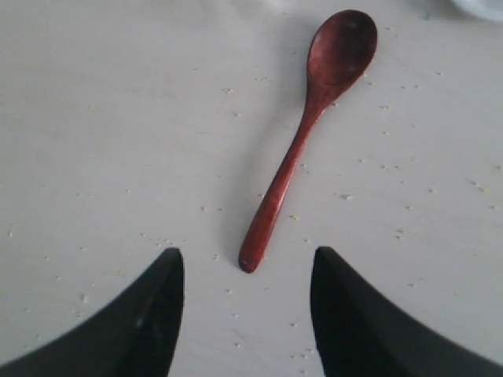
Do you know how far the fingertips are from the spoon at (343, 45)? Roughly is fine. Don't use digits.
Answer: Eight inches
